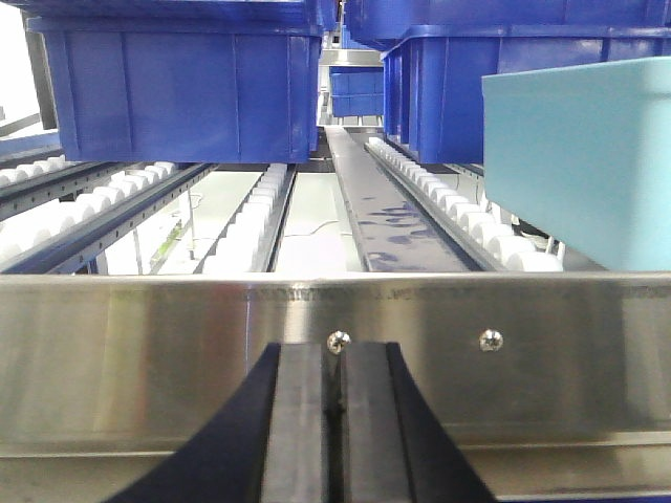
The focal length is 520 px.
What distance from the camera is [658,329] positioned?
208mm

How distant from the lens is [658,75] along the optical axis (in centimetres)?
22.7

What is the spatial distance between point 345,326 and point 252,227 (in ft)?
0.694

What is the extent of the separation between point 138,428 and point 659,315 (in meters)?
0.206

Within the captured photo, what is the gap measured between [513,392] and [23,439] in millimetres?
188

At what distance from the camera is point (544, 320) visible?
199mm

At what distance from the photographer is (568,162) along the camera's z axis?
313 millimetres

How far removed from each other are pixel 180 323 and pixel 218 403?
0.122 ft

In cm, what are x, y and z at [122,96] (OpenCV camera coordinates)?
(-25.6, -16.8, 66.3)

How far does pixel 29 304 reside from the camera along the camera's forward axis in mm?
195

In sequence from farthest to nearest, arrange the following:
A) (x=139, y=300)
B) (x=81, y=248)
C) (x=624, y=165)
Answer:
(x=81, y=248), (x=624, y=165), (x=139, y=300)

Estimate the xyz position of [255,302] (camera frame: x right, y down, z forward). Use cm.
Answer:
(-2.6, 2.8, 19.6)

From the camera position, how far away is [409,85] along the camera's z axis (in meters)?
0.776

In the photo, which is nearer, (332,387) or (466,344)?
(332,387)

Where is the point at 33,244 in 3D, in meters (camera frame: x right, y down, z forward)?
(-0.191, 0.011, 0.344)

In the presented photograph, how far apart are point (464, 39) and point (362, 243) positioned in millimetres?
411

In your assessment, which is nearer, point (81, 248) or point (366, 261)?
point (366, 261)

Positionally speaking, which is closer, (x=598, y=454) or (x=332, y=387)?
(x=332, y=387)

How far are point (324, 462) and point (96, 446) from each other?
0.523ft

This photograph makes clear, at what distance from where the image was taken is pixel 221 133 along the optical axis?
678 millimetres

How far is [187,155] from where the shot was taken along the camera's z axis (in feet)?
2.261

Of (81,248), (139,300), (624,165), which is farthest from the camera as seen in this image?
(81,248)

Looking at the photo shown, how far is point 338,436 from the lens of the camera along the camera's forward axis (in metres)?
0.086
